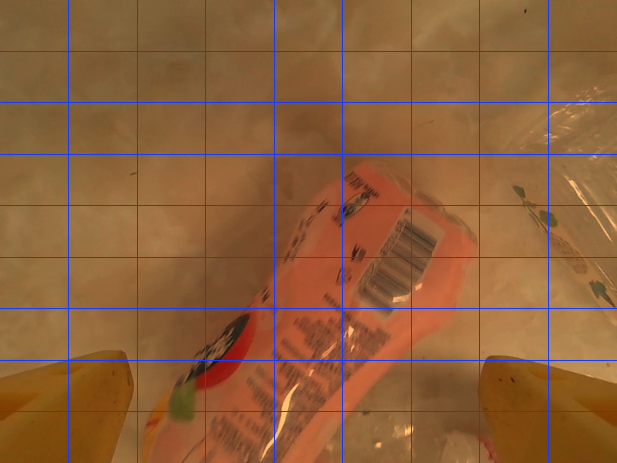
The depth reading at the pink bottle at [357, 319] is 0.131m.
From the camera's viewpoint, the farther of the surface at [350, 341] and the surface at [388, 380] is the surface at [388, 380].
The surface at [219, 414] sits 0.142m from the camera.
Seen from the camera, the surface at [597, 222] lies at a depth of 0.131m.
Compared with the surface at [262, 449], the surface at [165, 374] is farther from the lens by 0.070m.
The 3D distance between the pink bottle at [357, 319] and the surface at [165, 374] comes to 0.134m.
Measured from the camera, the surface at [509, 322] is 0.187m away.
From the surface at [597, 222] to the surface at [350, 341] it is 0.096m.
